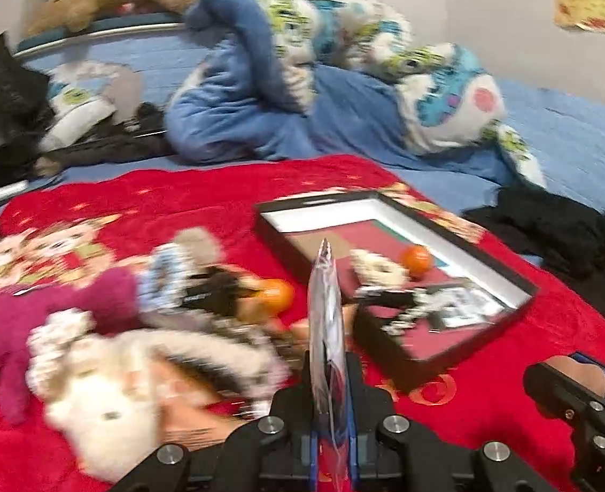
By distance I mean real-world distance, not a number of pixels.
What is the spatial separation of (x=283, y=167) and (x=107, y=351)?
62.0 cm

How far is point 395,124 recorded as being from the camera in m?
0.930

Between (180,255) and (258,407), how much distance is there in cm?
13.9

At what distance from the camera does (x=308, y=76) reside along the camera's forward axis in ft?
2.864

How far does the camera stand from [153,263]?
10.74 inches

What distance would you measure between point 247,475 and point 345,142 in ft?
2.971

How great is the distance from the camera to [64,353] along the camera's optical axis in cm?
15.0

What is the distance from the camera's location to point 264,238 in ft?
1.373

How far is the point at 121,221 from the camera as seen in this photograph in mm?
469

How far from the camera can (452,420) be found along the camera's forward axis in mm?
189

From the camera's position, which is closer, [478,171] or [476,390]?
[476,390]

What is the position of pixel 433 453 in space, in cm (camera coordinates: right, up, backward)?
(3.0, -4.9, -6.1)

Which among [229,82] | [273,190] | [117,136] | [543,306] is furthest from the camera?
[117,136]

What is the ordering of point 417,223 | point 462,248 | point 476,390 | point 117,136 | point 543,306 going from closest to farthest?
1. point 476,390
2. point 543,306
3. point 462,248
4. point 417,223
5. point 117,136

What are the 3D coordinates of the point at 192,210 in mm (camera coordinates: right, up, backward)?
(-182, 61, -520)

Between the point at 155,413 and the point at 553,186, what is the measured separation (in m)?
1.166

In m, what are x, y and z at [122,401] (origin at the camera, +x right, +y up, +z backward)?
(-0.102, -0.083, -0.147)

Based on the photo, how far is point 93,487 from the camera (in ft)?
0.421

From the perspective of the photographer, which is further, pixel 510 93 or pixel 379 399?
pixel 510 93

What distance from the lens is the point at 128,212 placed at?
50.7 centimetres

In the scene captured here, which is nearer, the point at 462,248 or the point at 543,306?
the point at 543,306

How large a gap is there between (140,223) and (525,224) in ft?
2.235

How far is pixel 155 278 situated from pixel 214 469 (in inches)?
9.08
